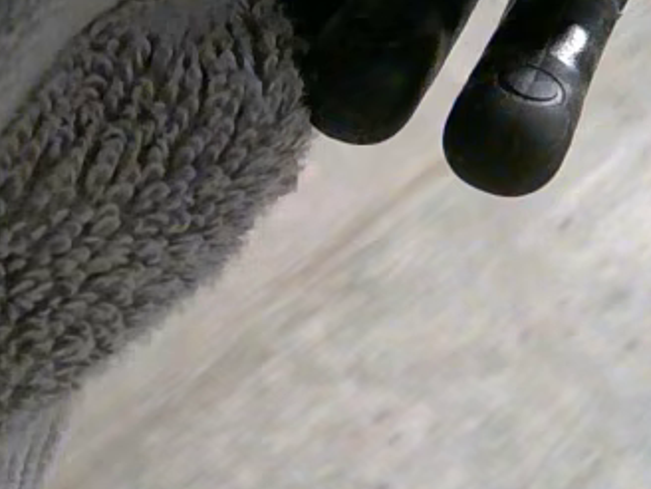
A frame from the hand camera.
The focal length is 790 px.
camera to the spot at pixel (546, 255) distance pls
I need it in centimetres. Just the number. 78.1
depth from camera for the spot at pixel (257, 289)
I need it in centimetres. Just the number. 74.2
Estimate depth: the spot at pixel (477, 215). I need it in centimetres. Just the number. 79.5
